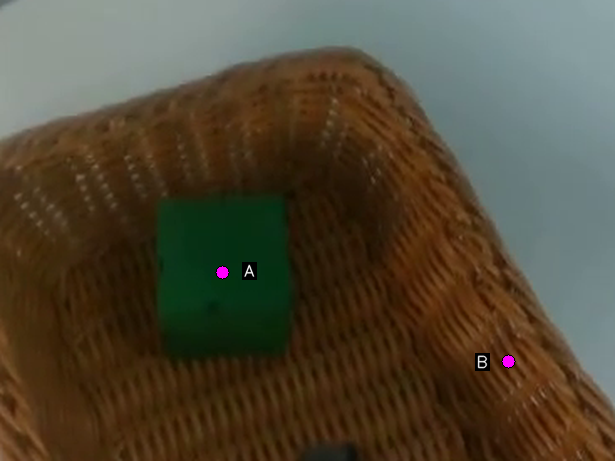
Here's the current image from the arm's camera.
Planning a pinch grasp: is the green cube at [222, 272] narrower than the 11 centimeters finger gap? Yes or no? Yes
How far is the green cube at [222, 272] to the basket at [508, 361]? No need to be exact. Roughly 11 centimeters
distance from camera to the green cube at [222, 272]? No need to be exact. Roughly 38 centimeters
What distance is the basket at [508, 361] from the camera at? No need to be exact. Roughly 38 centimeters
